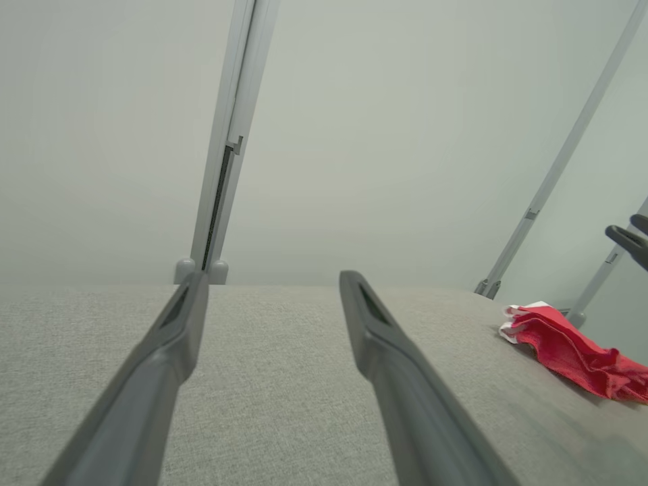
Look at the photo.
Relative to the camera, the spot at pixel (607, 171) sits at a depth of 112.0 cm.
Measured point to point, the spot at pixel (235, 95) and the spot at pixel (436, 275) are 81.7 cm apart.
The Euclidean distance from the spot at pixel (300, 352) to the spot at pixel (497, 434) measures 17.9 cm.
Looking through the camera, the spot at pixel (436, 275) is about 110.2 cm away.
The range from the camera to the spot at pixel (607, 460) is 30.6 cm.
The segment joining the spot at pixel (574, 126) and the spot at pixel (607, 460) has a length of 111.6 cm.
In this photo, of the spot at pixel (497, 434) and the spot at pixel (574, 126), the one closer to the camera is the spot at pixel (497, 434).
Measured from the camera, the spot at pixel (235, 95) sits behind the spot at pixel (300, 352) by 28.2 cm.
